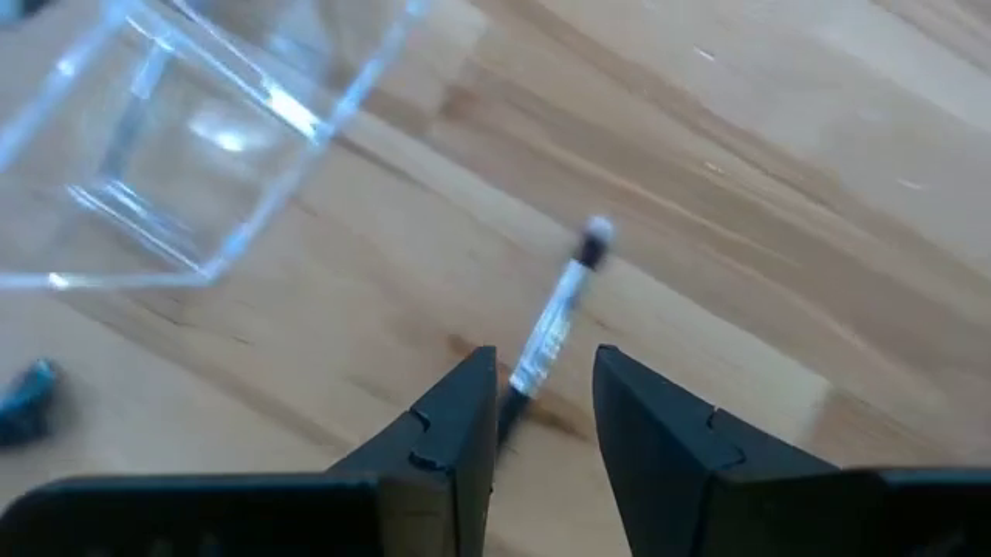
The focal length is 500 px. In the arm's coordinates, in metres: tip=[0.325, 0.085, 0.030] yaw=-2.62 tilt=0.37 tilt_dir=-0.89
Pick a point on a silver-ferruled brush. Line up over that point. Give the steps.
Silver-ferruled brush: pixel (553, 324)
Where the gripper would land: (549, 342)
Gap right in the image ≈ 0.002 m
Gap up in the image ≈ 0.005 m
Image right, in the arm's axes = (cos(yaw), sin(yaw)) = (cos(-2.62), sin(-2.62)) = (-0.867, -0.498)
Image up, in the arm's axes = (-sin(yaw), cos(yaw)) = (0.498, -0.867)
Move = gap right * image right + gap up * image up = 0.002 * (-0.867, -0.498) + 0.005 * (0.498, -0.867) = (0.001, -0.005) m
Goal = tip + move = (0.325, 0.085) + (0.001, -0.005) = (0.326, 0.080) m
Distance to move = sqrt(0.001^2 + (-0.005)^2) = 0.005 m
Already lined up (within 0.02 m)? 0.005 < 0.02, so yes
